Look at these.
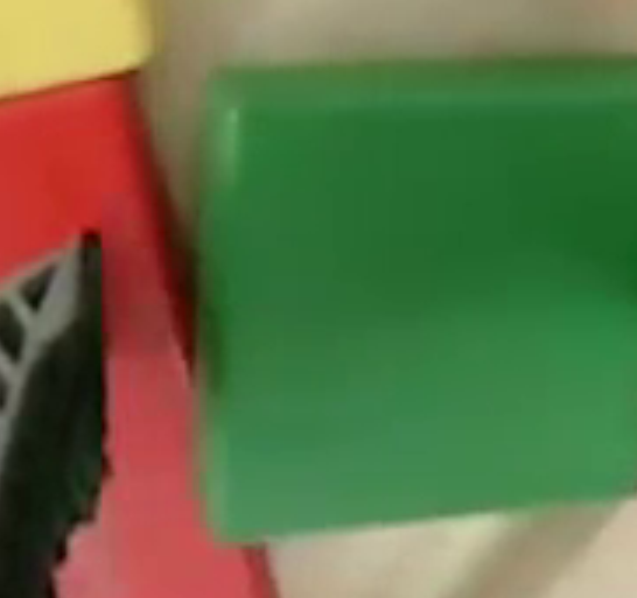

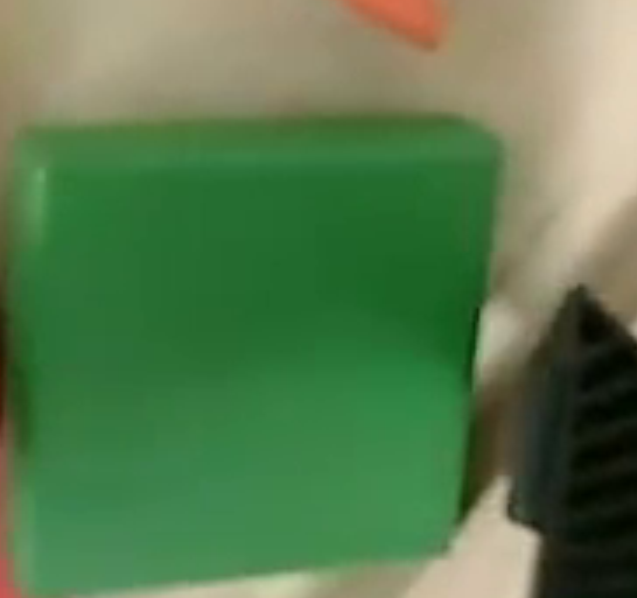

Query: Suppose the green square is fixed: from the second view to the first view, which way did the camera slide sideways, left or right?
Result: Left
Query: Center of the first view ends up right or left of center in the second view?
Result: Left
